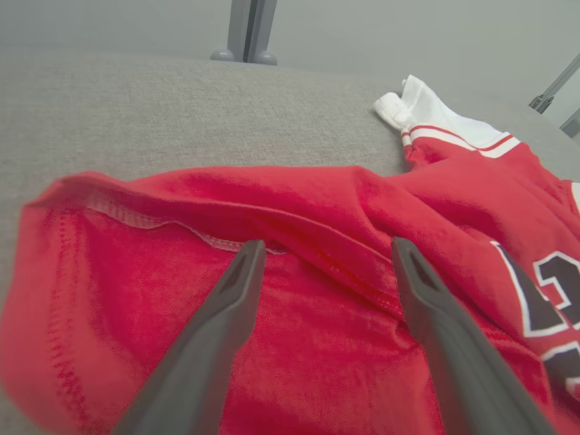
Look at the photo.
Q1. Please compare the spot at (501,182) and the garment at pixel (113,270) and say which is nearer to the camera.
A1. garment at pixel (113,270)

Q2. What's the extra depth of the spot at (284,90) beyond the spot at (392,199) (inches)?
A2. 4.6

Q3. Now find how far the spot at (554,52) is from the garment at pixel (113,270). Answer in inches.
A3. 44.9

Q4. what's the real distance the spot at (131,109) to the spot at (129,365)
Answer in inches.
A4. 5.6

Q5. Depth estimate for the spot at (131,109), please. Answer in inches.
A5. 7.2

